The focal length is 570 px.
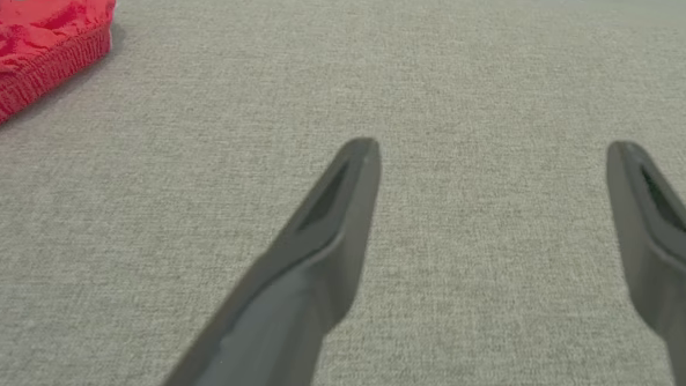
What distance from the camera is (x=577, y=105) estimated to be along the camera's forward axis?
0.957 ft

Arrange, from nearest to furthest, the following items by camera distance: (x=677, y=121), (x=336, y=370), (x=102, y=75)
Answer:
1. (x=336, y=370)
2. (x=677, y=121)
3. (x=102, y=75)

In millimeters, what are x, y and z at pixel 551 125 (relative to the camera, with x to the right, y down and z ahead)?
(108, -35, 280)

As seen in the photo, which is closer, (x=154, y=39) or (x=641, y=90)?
(x=641, y=90)

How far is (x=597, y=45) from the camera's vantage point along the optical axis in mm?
347

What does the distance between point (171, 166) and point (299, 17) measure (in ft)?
0.527

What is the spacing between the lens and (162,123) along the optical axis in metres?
0.294

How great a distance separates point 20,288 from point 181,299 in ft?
0.188

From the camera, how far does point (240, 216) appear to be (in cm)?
24.6

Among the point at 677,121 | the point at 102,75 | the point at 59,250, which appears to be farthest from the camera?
the point at 102,75

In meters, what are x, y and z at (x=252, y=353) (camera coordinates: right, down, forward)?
(-0.010, 0.019, 0.074)

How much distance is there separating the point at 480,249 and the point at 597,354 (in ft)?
0.195

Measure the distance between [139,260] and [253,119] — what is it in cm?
9.0

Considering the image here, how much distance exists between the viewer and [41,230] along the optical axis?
249 millimetres

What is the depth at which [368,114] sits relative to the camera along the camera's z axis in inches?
11.46

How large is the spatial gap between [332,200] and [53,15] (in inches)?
11.51

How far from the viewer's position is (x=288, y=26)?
370 millimetres

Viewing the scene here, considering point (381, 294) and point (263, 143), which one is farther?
point (263, 143)

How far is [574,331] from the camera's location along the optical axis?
0.198 meters

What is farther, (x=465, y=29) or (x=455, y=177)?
(x=465, y=29)

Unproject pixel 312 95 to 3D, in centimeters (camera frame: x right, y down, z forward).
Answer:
(-1.6, -5.2, 30.6)

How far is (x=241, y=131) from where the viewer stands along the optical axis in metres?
0.286

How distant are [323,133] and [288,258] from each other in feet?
0.662
